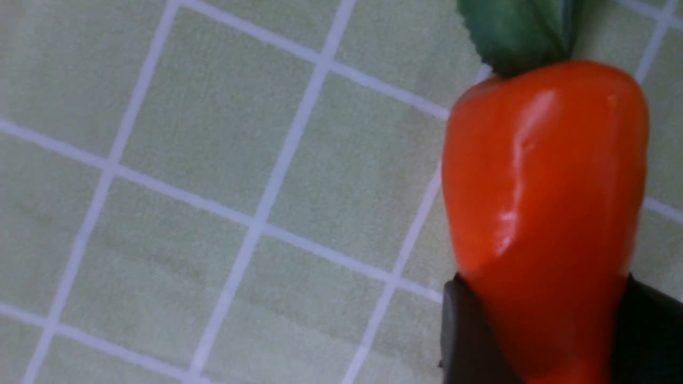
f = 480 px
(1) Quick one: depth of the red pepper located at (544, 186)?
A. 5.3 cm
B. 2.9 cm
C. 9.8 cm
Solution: C
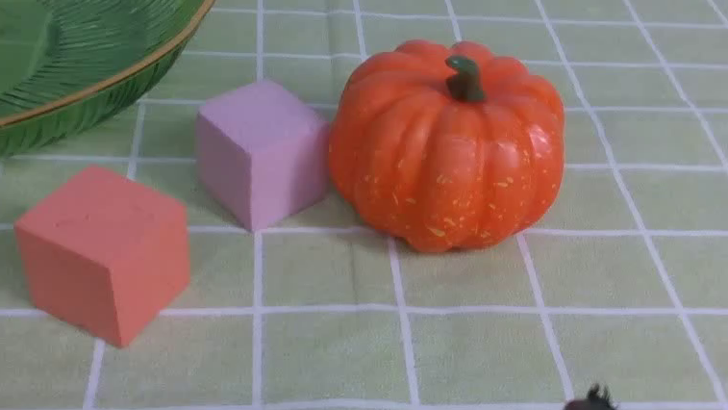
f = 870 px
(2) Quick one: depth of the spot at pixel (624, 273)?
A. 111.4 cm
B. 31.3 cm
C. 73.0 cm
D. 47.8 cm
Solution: B
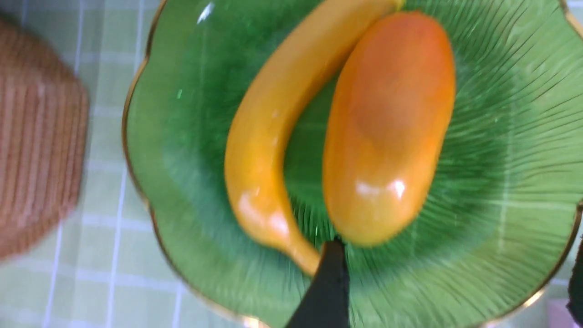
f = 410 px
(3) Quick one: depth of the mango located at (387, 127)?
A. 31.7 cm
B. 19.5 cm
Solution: B
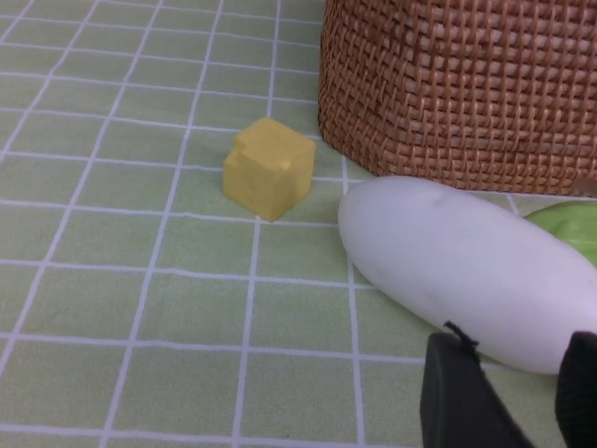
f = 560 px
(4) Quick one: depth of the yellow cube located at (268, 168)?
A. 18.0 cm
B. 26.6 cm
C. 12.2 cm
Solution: B
